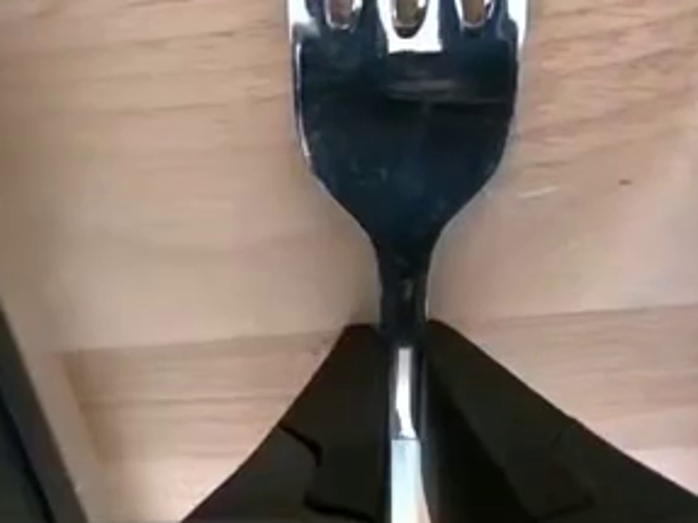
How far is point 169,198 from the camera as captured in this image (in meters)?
0.101

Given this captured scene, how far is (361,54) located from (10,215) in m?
0.052

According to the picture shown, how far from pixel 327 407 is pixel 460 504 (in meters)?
0.016

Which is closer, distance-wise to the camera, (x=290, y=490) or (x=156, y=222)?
(x=290, y=490)

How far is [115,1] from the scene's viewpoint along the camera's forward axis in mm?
90

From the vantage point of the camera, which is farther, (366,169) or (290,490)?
(366,169)

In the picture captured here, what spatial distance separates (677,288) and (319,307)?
47mm

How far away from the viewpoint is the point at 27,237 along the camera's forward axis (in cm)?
10.5

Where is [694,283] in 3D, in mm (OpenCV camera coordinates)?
(45, 3, 105)

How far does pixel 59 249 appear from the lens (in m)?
0.105

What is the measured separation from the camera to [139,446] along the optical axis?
12.0 cm

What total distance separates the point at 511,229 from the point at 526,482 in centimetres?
4.3

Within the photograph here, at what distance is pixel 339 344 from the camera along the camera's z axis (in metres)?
0.099

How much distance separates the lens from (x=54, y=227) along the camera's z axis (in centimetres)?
10.4

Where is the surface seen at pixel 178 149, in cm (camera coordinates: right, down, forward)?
(-2.2, -1.4, 9.8)

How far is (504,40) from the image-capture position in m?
0.089

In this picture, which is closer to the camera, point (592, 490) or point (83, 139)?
point (592, 490)

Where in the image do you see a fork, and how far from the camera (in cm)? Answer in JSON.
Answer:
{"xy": [409, 37], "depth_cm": 8.9}
